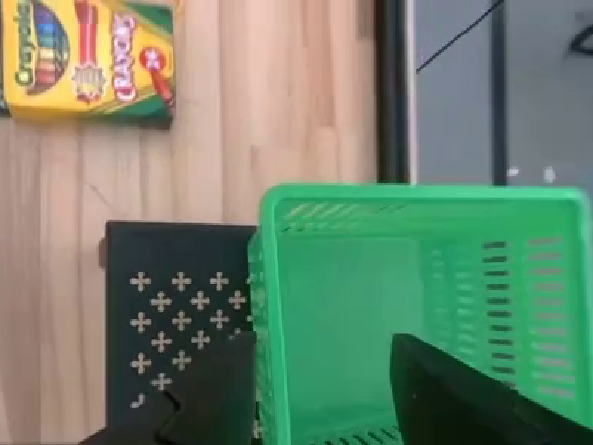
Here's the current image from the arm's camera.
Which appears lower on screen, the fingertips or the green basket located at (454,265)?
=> the fingertips
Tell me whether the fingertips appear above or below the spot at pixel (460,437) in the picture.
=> above
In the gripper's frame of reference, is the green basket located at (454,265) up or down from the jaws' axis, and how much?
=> down by 3.0 centimeters
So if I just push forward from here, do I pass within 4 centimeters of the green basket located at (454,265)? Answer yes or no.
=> no
